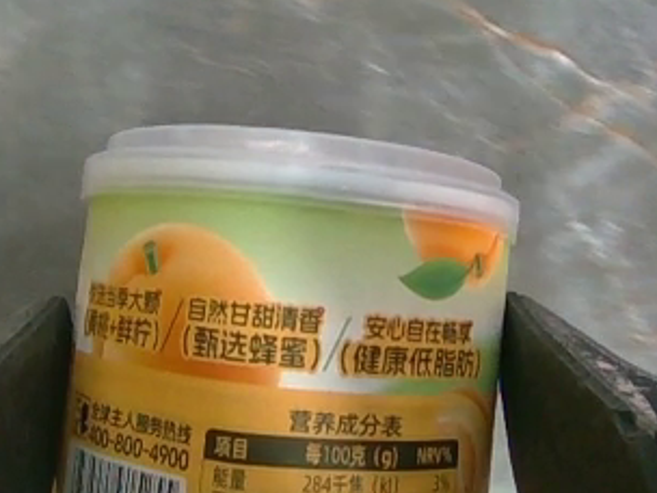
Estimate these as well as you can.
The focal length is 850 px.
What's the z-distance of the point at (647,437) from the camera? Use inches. about 3.4 in
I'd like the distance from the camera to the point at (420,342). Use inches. about 4.6 in
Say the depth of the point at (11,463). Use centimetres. about 11.4 cm
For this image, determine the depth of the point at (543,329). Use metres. about 0.125 m
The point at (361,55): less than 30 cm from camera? yes
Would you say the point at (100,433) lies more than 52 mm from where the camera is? yes
